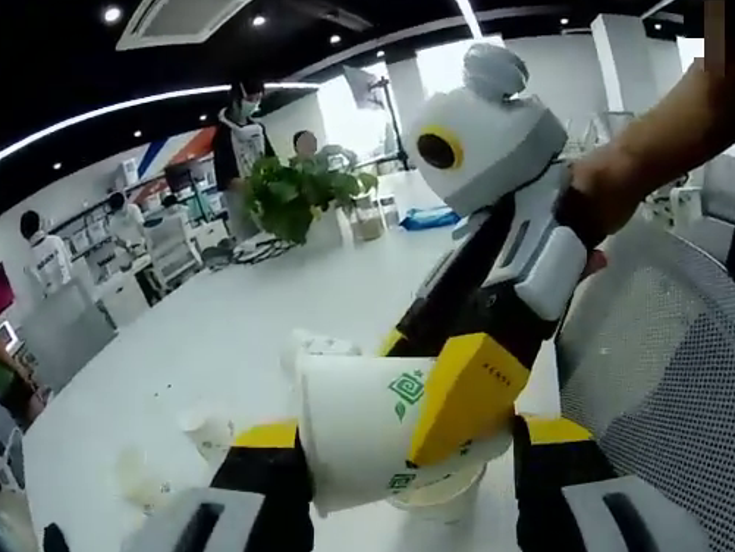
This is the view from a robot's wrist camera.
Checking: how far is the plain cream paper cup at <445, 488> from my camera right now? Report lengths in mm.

142 mm

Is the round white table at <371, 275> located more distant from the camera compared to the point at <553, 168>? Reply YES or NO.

YES

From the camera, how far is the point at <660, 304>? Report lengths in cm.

17.6 cm

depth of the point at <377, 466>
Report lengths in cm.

8.8 cm

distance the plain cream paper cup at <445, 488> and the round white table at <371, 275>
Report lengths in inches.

20.5 in

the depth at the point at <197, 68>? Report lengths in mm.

3168 mm

